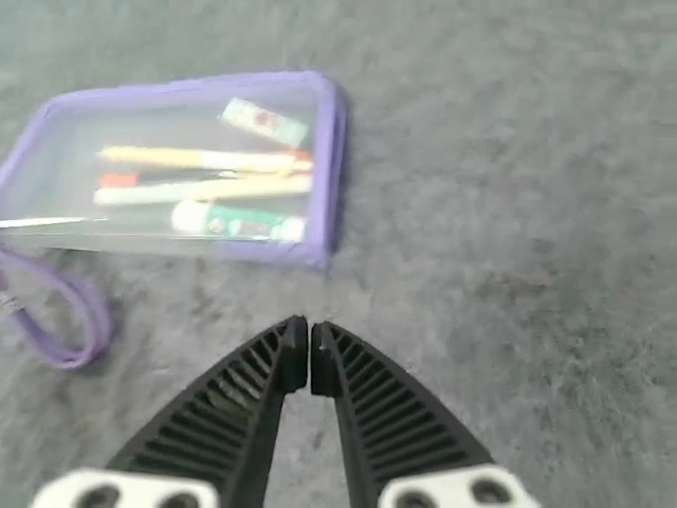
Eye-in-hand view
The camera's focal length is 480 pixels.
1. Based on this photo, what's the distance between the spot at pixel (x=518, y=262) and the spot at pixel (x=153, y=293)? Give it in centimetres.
21.2 centimetres
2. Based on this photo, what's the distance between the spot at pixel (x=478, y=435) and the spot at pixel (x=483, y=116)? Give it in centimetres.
18.6 centimetres
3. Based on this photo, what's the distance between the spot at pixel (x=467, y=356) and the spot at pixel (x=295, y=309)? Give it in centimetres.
9.7 centimetres
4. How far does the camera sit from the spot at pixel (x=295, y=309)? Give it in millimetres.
271 millimetres
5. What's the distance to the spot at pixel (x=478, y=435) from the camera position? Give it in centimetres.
23.6 centimetres
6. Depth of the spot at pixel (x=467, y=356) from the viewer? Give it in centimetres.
24.9 centimetres
